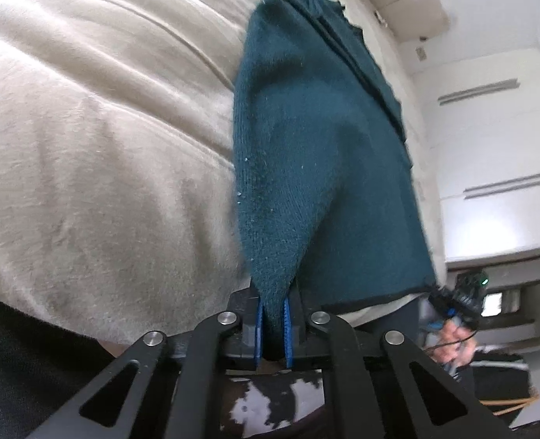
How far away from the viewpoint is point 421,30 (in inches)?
51.72

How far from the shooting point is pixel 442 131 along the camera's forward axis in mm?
1698

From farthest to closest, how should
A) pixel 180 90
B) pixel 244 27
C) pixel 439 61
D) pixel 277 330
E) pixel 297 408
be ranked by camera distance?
pixel 439 61, pixel 297 408, pixel 244 27, pixel 180 90, pixel 277 330

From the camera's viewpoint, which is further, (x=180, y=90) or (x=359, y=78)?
(x=359, y=78)

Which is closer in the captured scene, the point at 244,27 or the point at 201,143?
the point at 201,143

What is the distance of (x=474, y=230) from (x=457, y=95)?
1321 millimetres

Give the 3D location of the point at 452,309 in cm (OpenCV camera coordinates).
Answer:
(38.9, 19.7, 37.9)

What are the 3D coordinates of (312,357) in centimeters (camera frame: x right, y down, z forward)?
(1.2, 4.1, 6.3)

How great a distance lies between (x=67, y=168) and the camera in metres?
0.06

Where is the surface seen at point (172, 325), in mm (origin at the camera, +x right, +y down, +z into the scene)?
(-43, 48, 94)

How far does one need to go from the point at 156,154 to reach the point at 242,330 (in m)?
0.08

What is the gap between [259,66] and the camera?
0.15 m

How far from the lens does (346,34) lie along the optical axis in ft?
0.99

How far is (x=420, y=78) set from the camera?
188.3cm

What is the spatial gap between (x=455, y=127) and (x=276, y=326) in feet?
7.95

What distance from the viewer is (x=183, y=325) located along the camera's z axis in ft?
0.32

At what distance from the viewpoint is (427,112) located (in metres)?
1.83

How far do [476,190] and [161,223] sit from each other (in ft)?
7.19

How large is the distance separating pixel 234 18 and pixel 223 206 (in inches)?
6.13

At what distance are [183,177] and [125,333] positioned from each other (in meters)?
0.07

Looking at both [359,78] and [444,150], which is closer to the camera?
[359,78]

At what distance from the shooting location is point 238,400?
20.2cm

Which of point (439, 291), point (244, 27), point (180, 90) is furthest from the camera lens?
point (439, 291)
